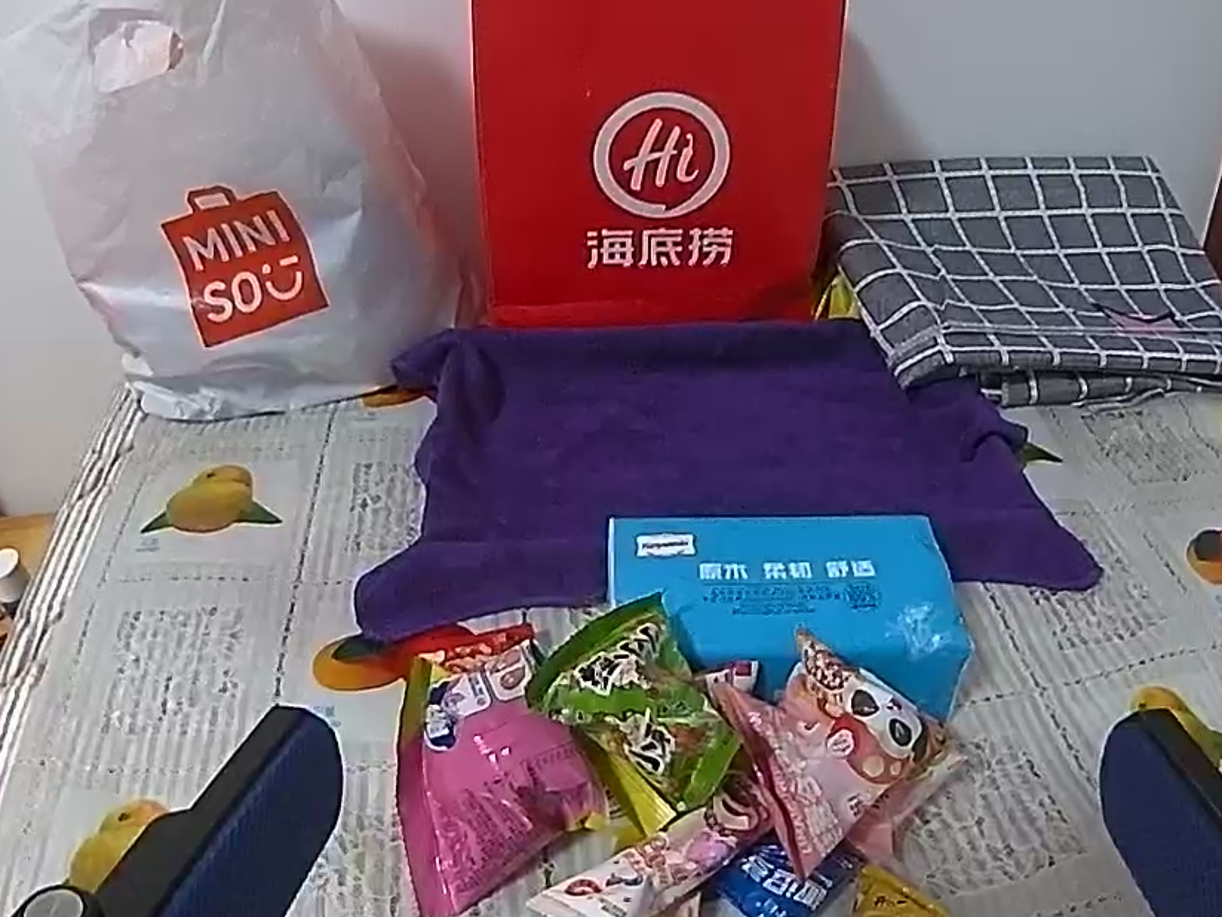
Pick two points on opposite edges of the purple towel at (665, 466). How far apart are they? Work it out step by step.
Actual size ~ 34.6 cm
Endpoints: (426, 484), (1020, 440)
Size in pixels = sqrt((1020 - 426)**2 + (484 - 440)**2) = 596 px
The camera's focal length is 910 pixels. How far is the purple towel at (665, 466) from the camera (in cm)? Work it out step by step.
Distance from the camera = focal length * actual size / size in pixels = 910 * 34.6 / 596 = 52.8 cm
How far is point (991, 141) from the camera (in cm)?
71.9
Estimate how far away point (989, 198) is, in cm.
70.6
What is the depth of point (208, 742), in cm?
36.0
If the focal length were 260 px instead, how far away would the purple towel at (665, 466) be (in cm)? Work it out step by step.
Distance from the camera = focal length * actual size / size in pixels = 260 * 34.6 / 596 = 15.1 cm
